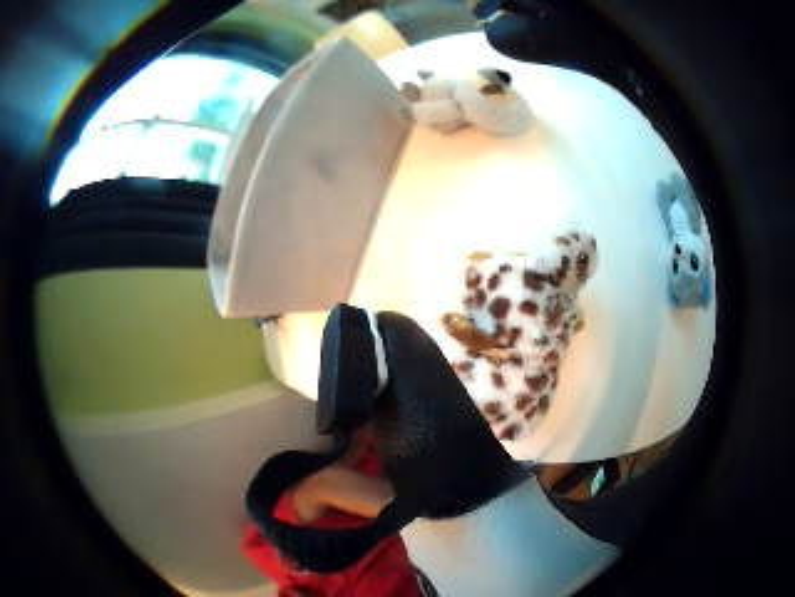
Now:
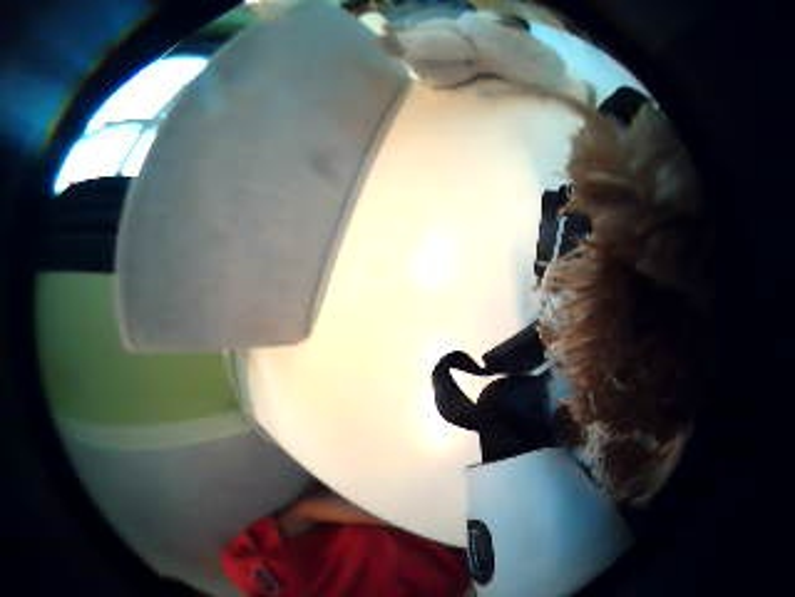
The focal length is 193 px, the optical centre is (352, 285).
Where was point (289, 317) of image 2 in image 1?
[334, 286]
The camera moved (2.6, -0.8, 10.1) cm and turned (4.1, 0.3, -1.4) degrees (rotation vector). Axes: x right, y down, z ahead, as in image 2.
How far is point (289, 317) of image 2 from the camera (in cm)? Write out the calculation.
Match in image 1: (334, 286)
Lens distortion: small
Corrected for the turn = (334, 286) rotated by (-4.1, -0.3, 1.4) degrees = (333, 299)
Parallax in x = 333 - 289 = 44 px
Pixels from centre = 333 - 352 = -19 px
Depth = (focal length * move right - pixels from centre * move ahead) / parallax = (193 * 2.6 - (-19) * 10.1) / 44 = (501.8 - (-191.9)) / 44 = 693.7 / 44 = 15.8 cm
